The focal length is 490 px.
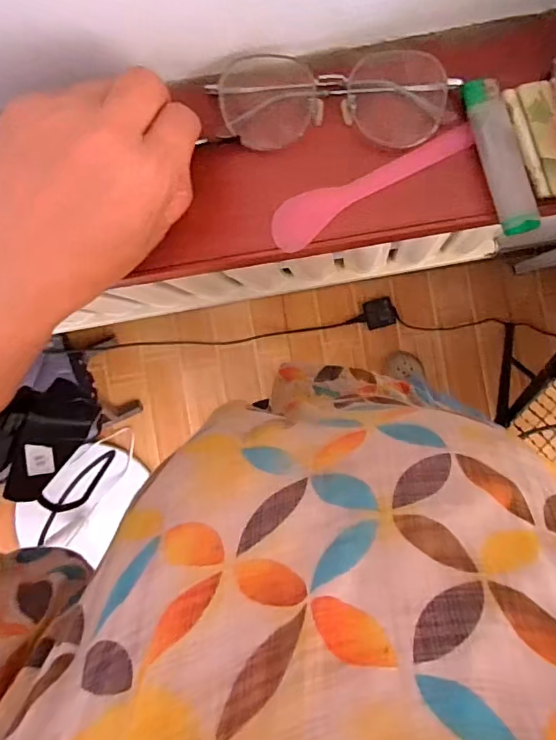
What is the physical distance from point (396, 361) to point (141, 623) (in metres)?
1.143

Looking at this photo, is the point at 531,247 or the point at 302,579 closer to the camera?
the point at 302,579

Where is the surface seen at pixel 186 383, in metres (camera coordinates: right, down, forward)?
(-0.254, 0.027, 1.464)

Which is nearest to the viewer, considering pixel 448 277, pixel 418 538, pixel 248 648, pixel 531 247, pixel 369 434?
pixel 248 648

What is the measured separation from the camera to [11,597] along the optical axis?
0.979ft

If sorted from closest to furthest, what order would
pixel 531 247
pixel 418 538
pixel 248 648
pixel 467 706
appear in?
pixel 467 706 → pixel 248 648 → pixel 418 538 → pixel 531 247

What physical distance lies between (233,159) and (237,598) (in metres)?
0.223

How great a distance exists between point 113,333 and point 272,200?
1280 mm

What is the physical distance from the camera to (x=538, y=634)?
18.6 cm

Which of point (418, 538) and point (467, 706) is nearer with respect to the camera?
point (467, 706)

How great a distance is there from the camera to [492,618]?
0.623ft

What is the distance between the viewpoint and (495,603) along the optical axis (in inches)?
7.64

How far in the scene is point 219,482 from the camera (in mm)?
264

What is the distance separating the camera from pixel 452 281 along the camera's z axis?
1.289 m

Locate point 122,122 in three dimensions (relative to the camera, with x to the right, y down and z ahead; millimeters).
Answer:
(-66, -108, 210)

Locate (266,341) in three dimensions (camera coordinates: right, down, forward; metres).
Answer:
(-0.023, -0.091, 1.409)

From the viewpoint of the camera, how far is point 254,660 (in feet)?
0.630

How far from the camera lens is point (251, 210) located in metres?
0.289

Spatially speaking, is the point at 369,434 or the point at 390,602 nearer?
the point at 390,602

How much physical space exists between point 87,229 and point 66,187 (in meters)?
0.020

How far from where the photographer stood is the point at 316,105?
0.261 metres

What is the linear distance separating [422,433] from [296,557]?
0.322 ft
